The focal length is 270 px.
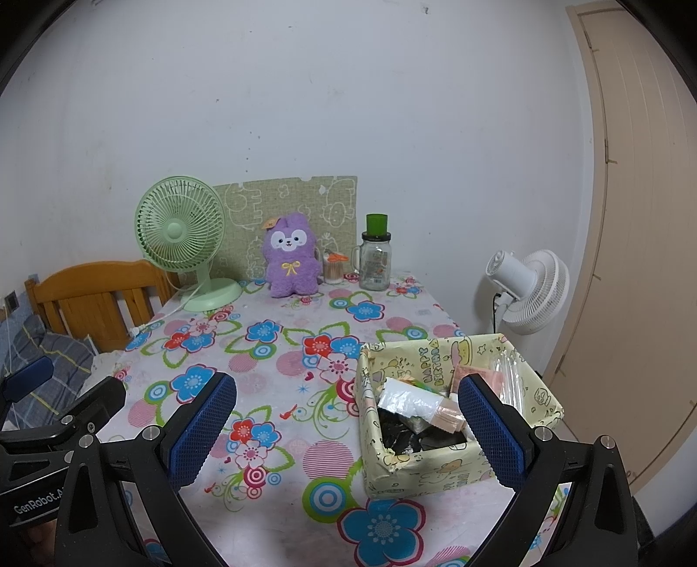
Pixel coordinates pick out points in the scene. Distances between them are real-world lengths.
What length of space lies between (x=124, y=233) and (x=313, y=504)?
901 mm

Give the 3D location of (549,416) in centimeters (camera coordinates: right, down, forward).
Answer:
(19.6, 11.3, 18.5)

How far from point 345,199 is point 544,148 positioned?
2.606 ft

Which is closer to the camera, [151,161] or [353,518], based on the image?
[353,518]

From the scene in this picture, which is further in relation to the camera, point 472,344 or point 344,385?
point 344,385

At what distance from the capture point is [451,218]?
2.514 ft

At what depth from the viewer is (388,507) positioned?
0.688 ft

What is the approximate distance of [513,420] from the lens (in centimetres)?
6.9

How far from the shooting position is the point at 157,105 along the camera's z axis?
484mm

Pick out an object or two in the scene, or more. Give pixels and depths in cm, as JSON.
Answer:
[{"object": "yellow paper-wrapped box", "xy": [453, 457], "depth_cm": 17.0}]

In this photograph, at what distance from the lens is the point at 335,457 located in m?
0.270

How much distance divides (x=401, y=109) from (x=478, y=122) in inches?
10.23

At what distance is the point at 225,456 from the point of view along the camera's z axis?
10.16 inches

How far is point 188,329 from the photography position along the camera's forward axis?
20.20 inches

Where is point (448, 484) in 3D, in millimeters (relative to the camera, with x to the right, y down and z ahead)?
(100, 181, 202)

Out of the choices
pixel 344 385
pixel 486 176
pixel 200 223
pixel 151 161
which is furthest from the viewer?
pixel 486 176

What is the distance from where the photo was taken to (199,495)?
0.668 feet

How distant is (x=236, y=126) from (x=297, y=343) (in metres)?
0.594
